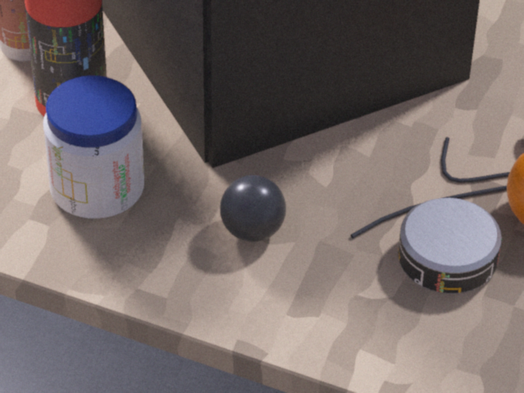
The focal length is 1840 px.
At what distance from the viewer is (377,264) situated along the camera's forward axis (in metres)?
1.566

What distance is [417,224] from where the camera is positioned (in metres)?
1.550

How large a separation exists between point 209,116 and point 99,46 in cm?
12.1

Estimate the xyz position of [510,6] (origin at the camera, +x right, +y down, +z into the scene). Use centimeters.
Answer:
(24.3, -18.6, 179.9)

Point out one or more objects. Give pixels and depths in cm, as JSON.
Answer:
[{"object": "can", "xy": [449, 246], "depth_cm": 153.4}]

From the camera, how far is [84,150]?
1.534 metres

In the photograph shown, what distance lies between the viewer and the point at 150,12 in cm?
164.8

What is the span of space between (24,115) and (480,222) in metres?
0.432

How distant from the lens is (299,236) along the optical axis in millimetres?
1587

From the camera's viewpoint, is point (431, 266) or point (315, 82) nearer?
point (431, 266)

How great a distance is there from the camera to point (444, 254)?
5.013 feet

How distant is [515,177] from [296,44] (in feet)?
0.717

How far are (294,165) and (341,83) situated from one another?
0.085 m

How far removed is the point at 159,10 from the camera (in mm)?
1622

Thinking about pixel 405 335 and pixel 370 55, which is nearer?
pixel 405 335

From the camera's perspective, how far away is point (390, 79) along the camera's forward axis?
65.86 inches

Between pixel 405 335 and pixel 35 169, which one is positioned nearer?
pixel 405 335

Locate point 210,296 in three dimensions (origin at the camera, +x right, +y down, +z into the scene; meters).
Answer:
(-0.043, 0.084, 1.538)
